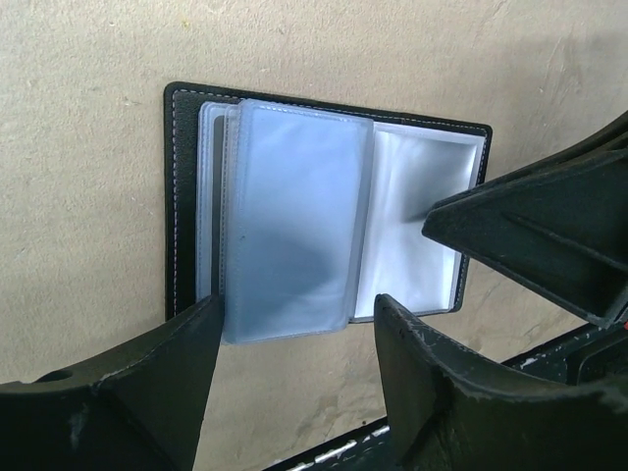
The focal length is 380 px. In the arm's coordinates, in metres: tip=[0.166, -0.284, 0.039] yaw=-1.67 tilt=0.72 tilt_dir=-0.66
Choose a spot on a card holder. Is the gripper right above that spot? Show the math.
Card holder: at (433, 157)
Going straight down, the gripper lands at: (286, 292)
Offset right in the image ≈ 0.082 m
Offset up in the image ≈ 0.053 m
Image right, in the arm's axes = (cos(yaw), sin(yaw)) = (cos(-1.67), sin(-1.67)) = (-0.099, -0.995)
Image up, in the arm's axes = (-sin(yaw), cos(yaw)) = (0.995, -0.099)
Move = offset right · image right + offset up · image up = 0.082 · (-0.099, -0.995) + 0.053 · (0.995, -0.099) = (0.045, -0.087) m
Target = tip + move = (0.166, -0.284) + (0.045, -0.087) = (0.211, -0.371) m
Length of the move = √(0.045² + (-0.087)²) = 0.098 m
Lined up (within 0.02 m)? 0.098 ≥ 0.02, so no
